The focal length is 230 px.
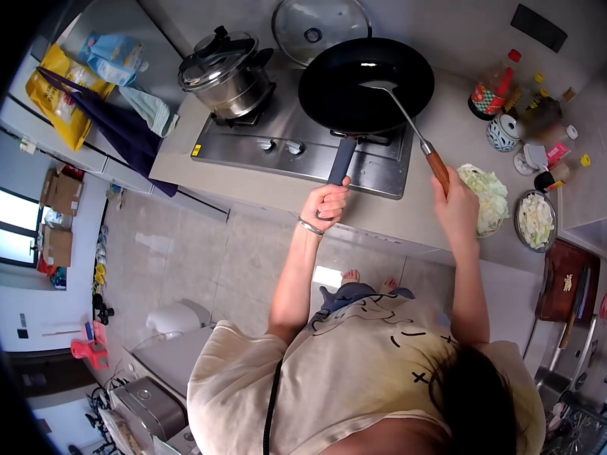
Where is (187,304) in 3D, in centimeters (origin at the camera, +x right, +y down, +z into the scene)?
(-93.6, 59.8, 161.2)

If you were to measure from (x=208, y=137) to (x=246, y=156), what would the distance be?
18.9 cm

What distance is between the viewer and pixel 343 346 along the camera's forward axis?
0.238 metres

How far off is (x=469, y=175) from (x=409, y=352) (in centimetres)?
46.3

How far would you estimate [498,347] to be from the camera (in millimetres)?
206

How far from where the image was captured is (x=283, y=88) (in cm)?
76.1

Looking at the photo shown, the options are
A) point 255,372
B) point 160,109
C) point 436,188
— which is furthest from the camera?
point 160,109

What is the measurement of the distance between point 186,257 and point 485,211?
192.8 cm

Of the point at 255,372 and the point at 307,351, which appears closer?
the point at 255,372

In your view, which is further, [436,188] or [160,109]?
[160,109]

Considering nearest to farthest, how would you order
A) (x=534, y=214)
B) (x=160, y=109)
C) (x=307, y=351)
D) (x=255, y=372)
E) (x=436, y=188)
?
(x=255, y=372)
(x=307, y=351)
(x=436, y=188)
(x=534, y=214)
(x=160, y=109)

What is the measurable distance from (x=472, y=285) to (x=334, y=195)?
0.277 m

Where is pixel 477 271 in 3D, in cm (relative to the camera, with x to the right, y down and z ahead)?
(25.7, 6.7, 27.3)

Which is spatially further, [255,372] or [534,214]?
[534,214]

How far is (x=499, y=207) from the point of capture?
44.1 centimetres

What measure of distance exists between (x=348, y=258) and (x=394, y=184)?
0.931 m

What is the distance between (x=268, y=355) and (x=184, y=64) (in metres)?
0.757

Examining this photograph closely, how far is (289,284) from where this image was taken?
41.4 cm

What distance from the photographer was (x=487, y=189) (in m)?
0.418

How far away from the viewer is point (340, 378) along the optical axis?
0.641 ft

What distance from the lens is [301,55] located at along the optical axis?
69.6 cm

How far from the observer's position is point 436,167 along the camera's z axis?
1.067 ft

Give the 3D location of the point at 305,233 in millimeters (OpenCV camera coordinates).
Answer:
(3, 12, 426)
